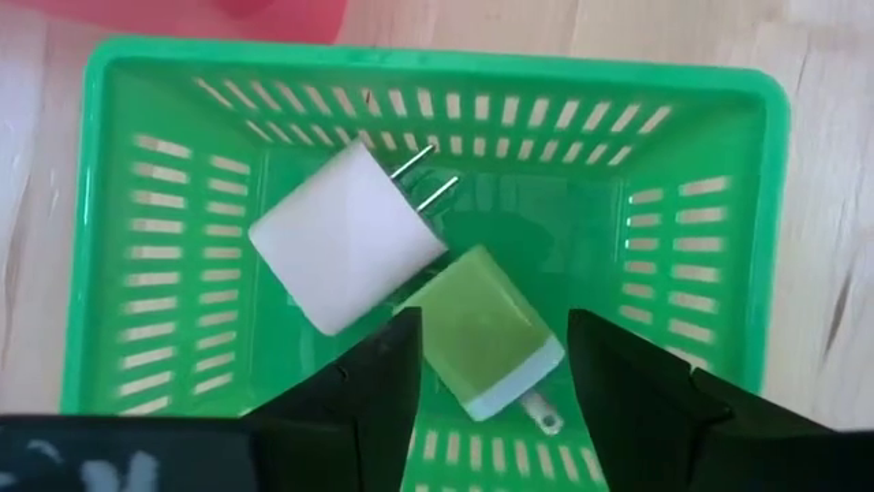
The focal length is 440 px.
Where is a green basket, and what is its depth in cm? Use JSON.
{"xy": [437, 66], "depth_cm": 9.3}
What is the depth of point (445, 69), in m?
0.093
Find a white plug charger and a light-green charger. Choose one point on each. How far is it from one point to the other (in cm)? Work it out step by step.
White plug charger: at (348, 253), depth ≈ 12.0 cm
Light-green charger: at (499, 361), depth ≈ 11.2 cm
Offset in the image plane ≈ 4.8 cm
Depth offset = 12.0 − 11.2 = 0.8 cm
Total distance = √(offset in the image plane² + depth offset²) = √(4.8² + 0.8²) = 4.9 cm
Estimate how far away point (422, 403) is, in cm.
14.9
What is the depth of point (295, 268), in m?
0.122
